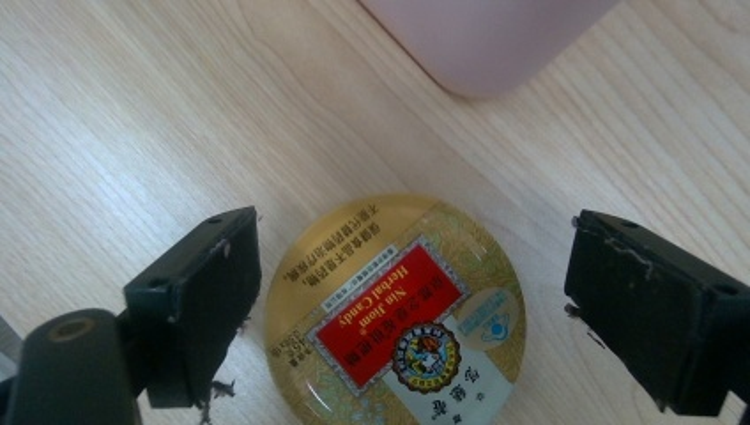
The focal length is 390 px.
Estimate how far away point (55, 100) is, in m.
0.12
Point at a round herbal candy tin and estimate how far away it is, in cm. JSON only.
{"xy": [397, 316], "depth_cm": 10.3}
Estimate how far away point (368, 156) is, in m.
0.13
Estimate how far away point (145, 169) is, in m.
0.12
